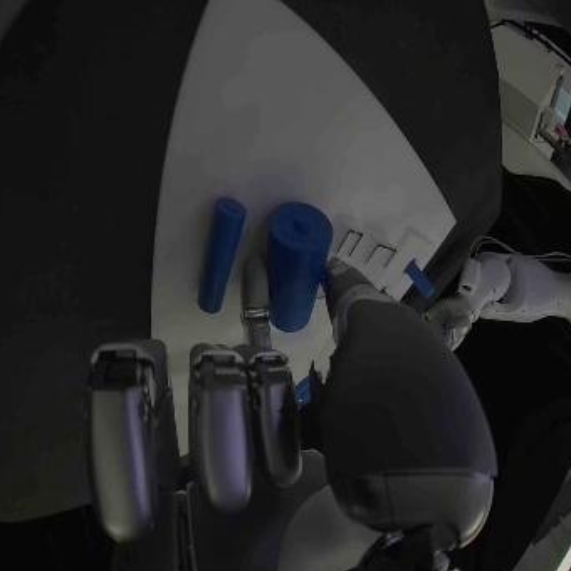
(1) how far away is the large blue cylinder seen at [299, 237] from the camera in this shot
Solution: Its depth is about 10.9 centimeters.
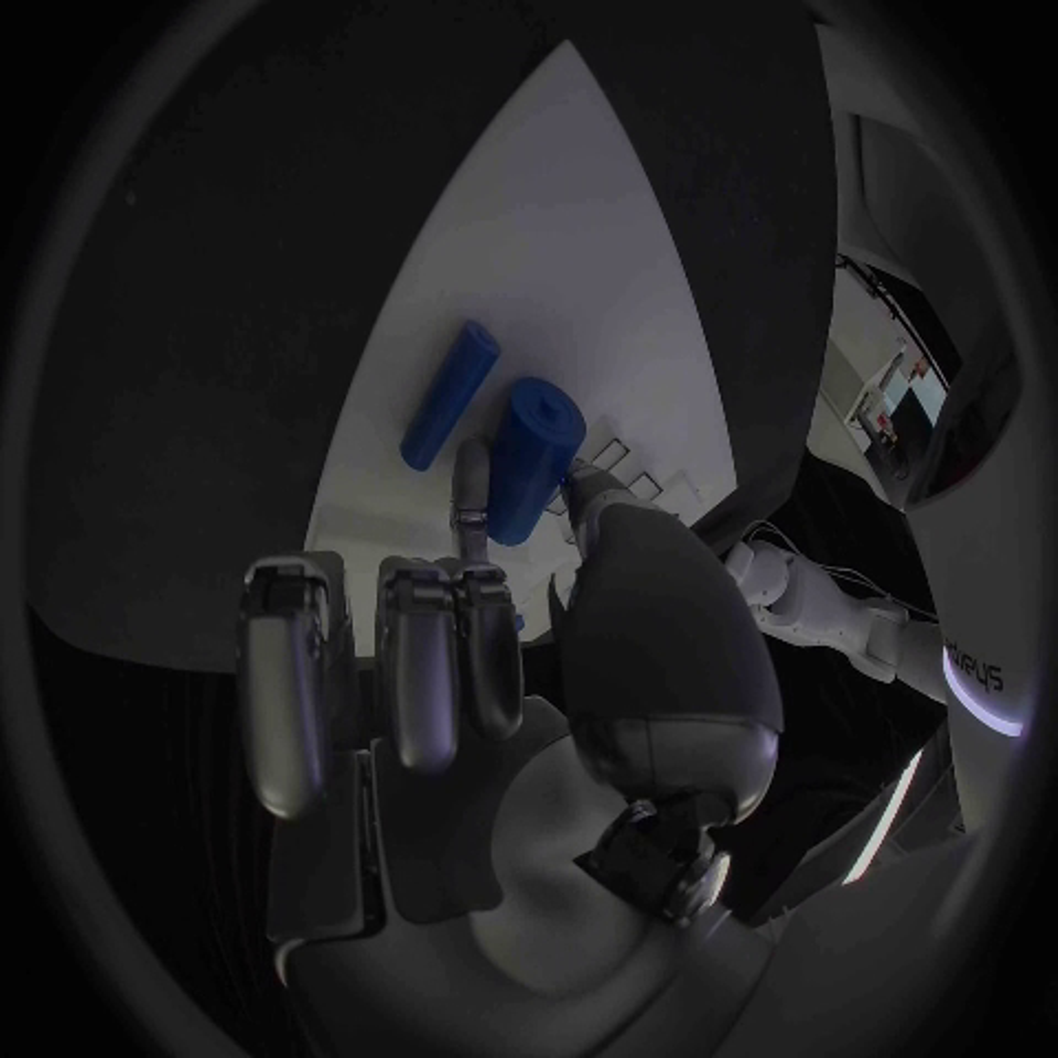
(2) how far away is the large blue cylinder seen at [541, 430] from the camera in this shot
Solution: Its depth is about 10.7 centimeters.
